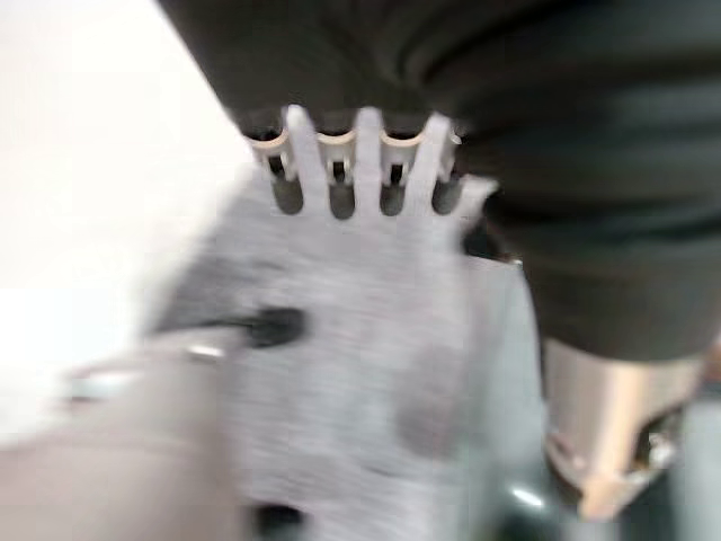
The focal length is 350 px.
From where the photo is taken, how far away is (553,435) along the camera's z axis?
0.072m

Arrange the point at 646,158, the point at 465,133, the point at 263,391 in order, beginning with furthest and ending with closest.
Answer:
the point at 263,391
the point at 465,133
the point at 646,158

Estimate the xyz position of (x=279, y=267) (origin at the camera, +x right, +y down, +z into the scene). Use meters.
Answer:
(-0.165, -0.045, 0.658)

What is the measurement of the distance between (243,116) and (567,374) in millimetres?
95

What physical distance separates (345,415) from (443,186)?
0.586 metres

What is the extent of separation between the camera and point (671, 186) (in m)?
0.044

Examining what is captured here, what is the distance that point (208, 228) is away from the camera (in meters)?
0.648

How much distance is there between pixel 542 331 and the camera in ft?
0.221

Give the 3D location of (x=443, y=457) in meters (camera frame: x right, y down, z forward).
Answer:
(0.144, 0.318, 0.682)

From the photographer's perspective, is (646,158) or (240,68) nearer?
(646,158)

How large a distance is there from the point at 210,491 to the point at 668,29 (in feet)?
0.746

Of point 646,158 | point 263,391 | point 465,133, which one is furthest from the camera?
point 263,391

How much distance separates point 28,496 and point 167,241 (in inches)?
22.74

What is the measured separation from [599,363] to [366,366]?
24.56 inches

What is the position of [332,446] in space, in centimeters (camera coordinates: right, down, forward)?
(-6.5, 28.4, 64.8)

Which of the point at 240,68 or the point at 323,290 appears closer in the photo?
the point at 240,68

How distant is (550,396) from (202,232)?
67.8 centimetres

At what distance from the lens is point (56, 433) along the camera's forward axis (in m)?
0.168

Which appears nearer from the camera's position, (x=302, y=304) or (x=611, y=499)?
(x=611, y=499)

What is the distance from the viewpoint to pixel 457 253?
28.39 inches

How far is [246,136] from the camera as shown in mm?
118

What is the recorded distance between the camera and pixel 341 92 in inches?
3.09

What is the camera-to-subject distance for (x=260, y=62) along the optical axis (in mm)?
71
